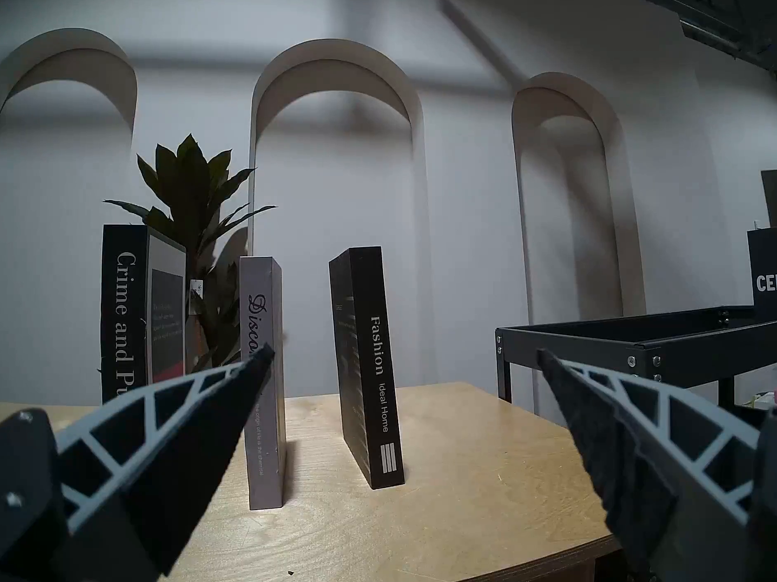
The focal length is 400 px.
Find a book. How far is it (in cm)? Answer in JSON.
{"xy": [259, 270], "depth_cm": 37.4}
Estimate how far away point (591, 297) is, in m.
2.295
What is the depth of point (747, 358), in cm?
47.2
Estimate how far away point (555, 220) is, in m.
2.298
